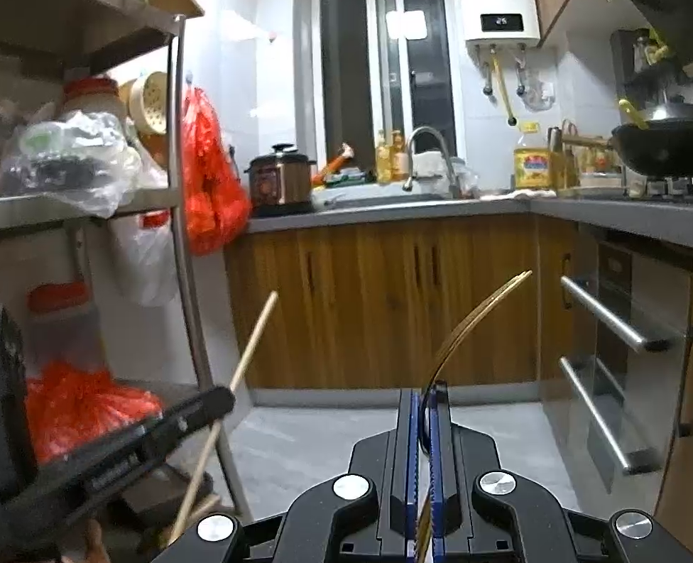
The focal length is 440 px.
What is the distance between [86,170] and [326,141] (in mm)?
1797

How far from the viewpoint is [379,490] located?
0.08m

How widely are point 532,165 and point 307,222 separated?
0.94m

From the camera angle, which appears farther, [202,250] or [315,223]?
[315,223]

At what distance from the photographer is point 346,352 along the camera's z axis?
5.502 feet

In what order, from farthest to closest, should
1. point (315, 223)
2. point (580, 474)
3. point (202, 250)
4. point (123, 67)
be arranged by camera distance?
point (315, 223), point (202, 250), point (123, 67), point (580, 474)

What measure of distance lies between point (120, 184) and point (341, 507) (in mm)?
711

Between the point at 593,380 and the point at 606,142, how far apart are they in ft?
2.18

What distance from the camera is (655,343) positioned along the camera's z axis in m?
0.48

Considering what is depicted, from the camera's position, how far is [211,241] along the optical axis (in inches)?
57.19

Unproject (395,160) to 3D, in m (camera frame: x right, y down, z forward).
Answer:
(0.227, -0.589, 2.060)

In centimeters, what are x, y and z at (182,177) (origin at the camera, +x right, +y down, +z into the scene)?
(-34.8, -21.3, 85.1)

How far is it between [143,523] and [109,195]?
2.162 feet

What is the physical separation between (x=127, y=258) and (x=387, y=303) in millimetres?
939

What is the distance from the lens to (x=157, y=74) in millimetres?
1150

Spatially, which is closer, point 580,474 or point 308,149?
point 580,474

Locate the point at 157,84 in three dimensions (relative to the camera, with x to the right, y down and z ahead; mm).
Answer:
(-611, -603, 1178)

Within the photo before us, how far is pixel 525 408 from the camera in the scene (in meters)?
1.51

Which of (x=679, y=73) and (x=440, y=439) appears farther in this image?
(x=679, y=73)

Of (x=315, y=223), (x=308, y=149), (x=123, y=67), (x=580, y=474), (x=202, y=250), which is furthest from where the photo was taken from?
(x=308, y=149)

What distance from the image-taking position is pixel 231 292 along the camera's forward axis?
5.735 ft

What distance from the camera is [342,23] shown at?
2104 mm

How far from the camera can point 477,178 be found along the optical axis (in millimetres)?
1906
